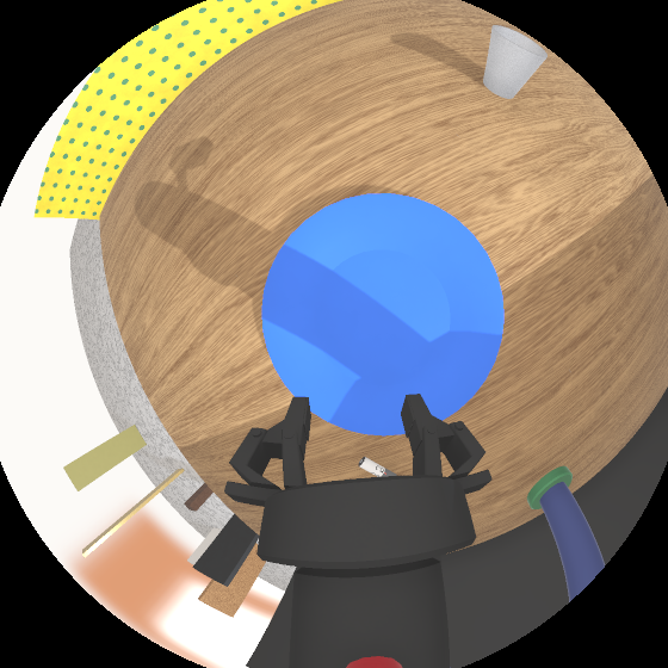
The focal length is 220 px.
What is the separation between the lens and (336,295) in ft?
0.68

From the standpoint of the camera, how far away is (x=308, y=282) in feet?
0.68

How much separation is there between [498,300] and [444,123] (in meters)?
0.20

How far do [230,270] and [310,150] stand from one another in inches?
6.50

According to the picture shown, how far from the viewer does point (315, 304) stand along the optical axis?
214mm

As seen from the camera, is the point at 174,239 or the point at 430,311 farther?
the point at 174,239

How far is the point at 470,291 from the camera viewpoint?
0.553 ft

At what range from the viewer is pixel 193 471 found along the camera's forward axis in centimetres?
160.4

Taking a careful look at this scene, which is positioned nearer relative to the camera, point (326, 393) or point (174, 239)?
point (326, 393)

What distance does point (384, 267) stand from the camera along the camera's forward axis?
191 mm

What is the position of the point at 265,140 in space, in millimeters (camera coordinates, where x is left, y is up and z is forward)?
(84, 239, 191)

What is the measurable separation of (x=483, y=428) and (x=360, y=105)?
39.9 centimetres

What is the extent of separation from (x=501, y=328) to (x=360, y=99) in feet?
0.96

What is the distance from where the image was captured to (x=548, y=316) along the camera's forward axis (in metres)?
0.16

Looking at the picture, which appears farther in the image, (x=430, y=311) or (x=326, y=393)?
(x=326, y=393)

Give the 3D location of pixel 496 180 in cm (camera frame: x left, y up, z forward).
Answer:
(-16.6, 15.7, 14.5)

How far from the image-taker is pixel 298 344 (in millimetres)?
219
